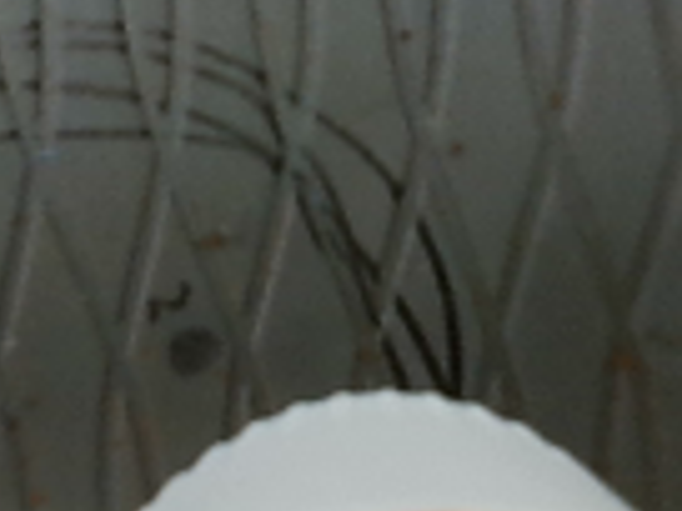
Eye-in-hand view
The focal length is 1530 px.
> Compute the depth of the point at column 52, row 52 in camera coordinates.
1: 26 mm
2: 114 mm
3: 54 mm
2
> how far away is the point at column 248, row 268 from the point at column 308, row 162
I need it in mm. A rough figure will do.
10 mm
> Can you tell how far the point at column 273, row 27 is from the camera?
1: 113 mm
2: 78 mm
1
